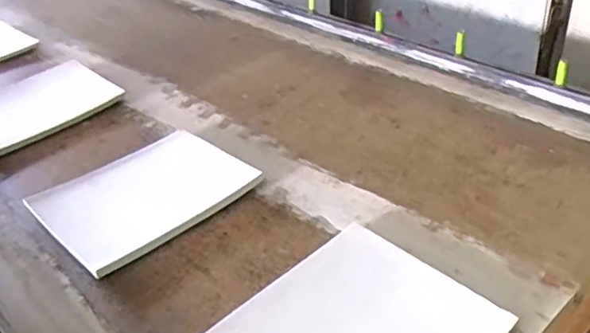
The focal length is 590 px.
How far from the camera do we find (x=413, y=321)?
603mm

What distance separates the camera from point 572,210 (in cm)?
76.8

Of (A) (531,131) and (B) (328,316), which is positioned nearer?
(B) (328,316)

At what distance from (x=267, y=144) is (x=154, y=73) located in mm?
361

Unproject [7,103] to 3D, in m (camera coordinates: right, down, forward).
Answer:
(-0.583, -0.127, 1.202)

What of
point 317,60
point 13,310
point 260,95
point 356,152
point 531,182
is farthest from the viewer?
point 317,60

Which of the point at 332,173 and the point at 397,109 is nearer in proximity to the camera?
the point at 332,173

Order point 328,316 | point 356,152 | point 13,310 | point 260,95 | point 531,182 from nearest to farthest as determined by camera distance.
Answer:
point 328,316, point 13,310, point 531,182, point 356,152, point 260,95

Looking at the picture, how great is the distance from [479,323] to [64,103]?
37.41 inches

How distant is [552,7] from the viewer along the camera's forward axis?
4.174 feet

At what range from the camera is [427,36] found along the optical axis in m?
1.565

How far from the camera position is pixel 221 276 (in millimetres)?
710

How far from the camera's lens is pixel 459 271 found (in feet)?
2.273

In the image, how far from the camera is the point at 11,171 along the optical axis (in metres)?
0.917

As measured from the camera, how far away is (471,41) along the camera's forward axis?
143.1 cm

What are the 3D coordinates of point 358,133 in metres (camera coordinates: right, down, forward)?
(0.102, -0.053, 0.957)

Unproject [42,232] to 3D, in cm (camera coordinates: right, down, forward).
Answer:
(-33.9, 8.8, 79.4)

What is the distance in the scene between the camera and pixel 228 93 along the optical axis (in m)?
1.078

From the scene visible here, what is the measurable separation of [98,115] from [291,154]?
36.0 cm

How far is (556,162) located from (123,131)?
0.683 m

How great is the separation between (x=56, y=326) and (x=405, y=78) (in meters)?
0.707

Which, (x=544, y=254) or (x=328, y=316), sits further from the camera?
(x=544, y=254)

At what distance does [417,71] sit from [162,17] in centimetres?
68.7
